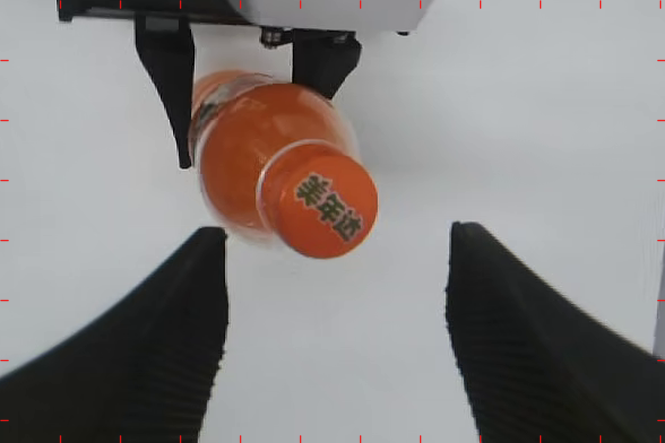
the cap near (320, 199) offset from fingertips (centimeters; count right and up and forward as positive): (-0.5, +0.1, +3.0)
